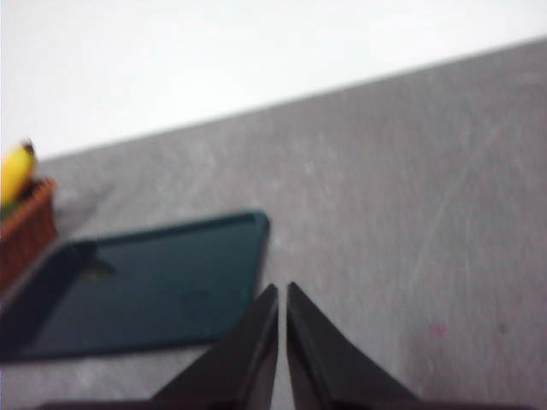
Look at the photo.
To get my fingers lined up with the dark tray at (x=145, y=287), which way and how far do I move sideways?
(A) left: 5.0in
(B) right: 5.0in
A

How far does the hand have to reach forward to get level with the dark tray at (x=145, y=287)?
(A) 2.4in
(B) 4.4in
(C) 1.3in
(D) 8.1in
D

